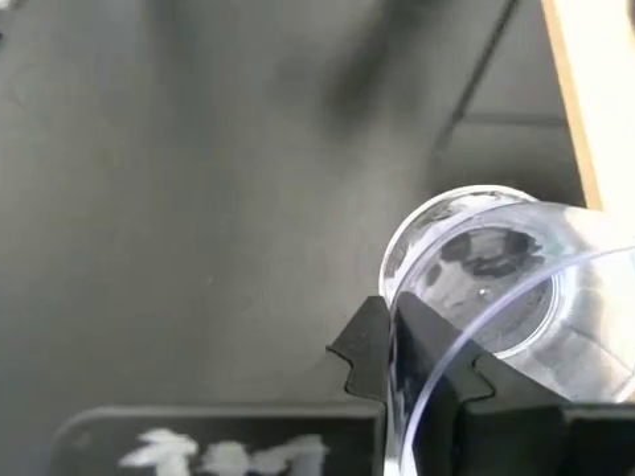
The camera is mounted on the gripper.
- Please tell me the depth of pixel (148, 242) as seen from the camera. Tell me briefly.
- 34.0 centimeters from the camera.
- Depth estimate for pixel (184, 361), please. Answer in a sentence.
- Pixel (184, 361) sits about 31.0 centimeters away.
- How far does pixel (244, 321) sit from pixel (261, 324)? Tell me briefly.
- ~1.3 centimeters
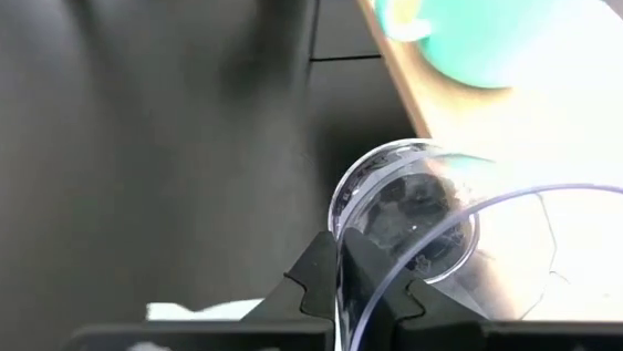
- Please tell me the depth of pixel (579, 29) as seen from the camera. Tell me briefly.
- 26.3 centimeters from the camera.
- Depth estimate for pixel (594, 48), please. Answer in a sentence.
- Pixel (594, 48) sits about 25.2 centimeters away.
- How far does pixel (38, 264) sit from pixel (579, 29)? Tell me briefly.
- ~45.5 centimeters
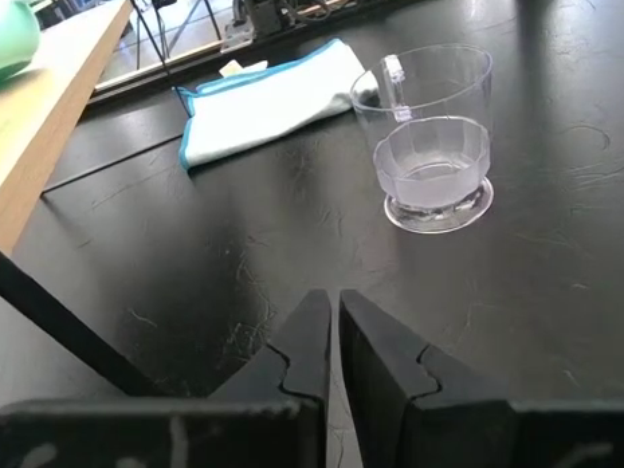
- Please tell me the depth of pixel (93, 161) as seen from the camera. Tell me briefly.
- 50.8 centimeters from the camera.
- Depth estimate for pixel (159, 236), please. Answer in a sentence.
- Pixel (159, 236) sits about 34.6 centimeters away.
- How far does pixel (156, 252) sit from pixel (439, 306)? Tell me briefly.
- ~21.5 centimeters
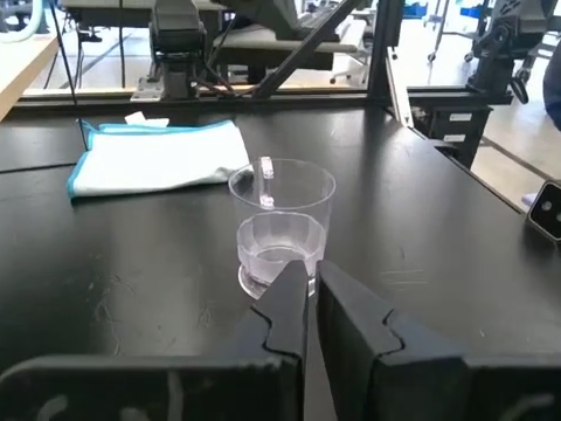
- Please tell me the depth of pixel (381, 156) as seen from the camera. Tell me briefly.
- 50.3 centimeters from the camera.
- Depth estimate for pixel (507, 159), please. Answer in a sentence.
- Pixel (507, 159) sits about 225.9 centimeters away.
- How far does pixel (422, 285) sit from pixel (399, 19)? Tell me briefly.
- ~51.4 centimeters
